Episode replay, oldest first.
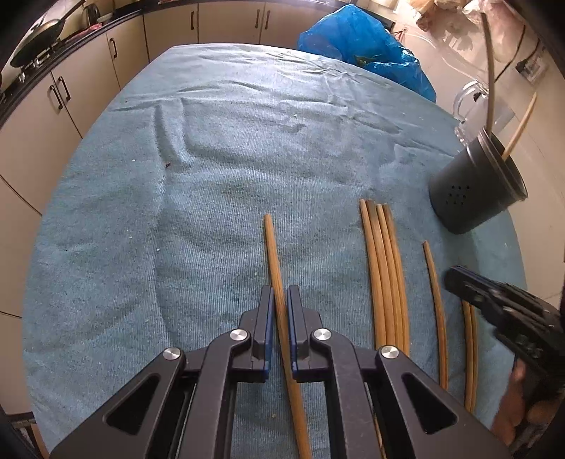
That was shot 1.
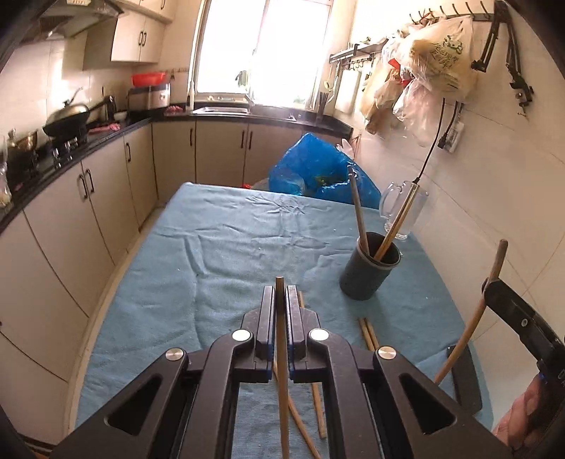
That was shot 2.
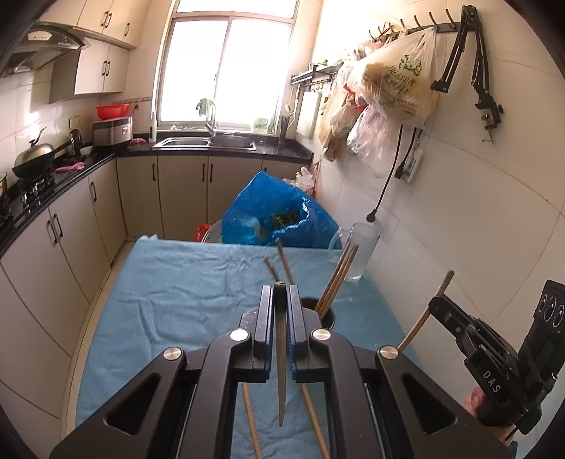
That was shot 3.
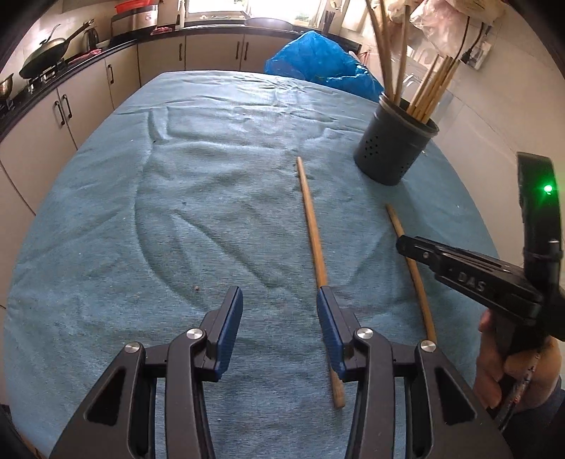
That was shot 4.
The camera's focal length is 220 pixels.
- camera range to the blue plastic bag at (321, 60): 56 centimetres
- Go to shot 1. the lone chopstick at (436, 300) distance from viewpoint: 15 centimetres
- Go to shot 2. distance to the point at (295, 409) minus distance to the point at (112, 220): -78 centimetres
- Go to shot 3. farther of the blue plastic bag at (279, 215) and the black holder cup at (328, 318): The blue plastic bag
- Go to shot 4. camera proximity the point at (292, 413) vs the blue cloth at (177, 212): The point at (292, 413)
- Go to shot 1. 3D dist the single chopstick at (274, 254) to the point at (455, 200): 18 centimetres
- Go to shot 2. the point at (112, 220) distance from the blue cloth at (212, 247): 103 centimetres
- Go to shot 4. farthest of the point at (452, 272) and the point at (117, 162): The point at (117, 162)
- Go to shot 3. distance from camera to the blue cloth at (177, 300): 42 centimetres
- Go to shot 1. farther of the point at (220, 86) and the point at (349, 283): The point at (220, 86)
